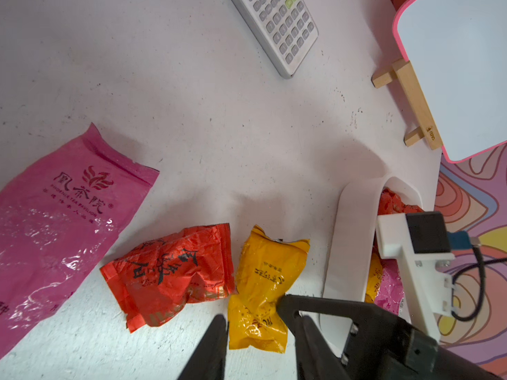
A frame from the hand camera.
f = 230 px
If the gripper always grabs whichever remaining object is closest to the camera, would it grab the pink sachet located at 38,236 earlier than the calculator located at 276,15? yes
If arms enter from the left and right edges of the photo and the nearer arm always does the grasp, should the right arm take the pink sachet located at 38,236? no
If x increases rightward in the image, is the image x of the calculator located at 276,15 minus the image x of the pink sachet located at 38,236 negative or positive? positive
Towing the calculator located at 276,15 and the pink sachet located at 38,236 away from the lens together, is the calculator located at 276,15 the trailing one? no
